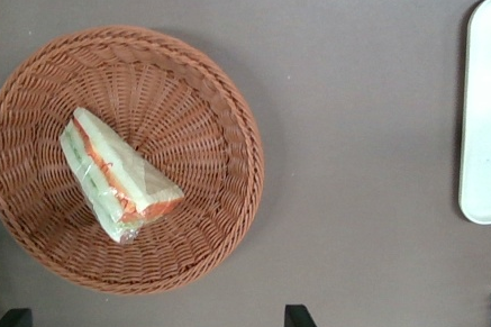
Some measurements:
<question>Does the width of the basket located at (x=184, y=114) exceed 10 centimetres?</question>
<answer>Yes</answer>
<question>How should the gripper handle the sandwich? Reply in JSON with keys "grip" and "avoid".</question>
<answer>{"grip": "gentle, across the sides", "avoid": "squeezing hard or tearing the wrap"}</answer>
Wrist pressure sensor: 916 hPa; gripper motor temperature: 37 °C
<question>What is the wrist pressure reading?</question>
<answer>916 hPa</answer>
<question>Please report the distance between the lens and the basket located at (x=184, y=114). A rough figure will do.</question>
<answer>49 centimetres or so.</answer>
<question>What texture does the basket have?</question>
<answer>A woven wicker texture</answer>
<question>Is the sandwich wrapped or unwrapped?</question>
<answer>Wrapped in clear plastic</answer>
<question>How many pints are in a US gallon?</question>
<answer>There are 8 US pints in a US gallon.</answer>
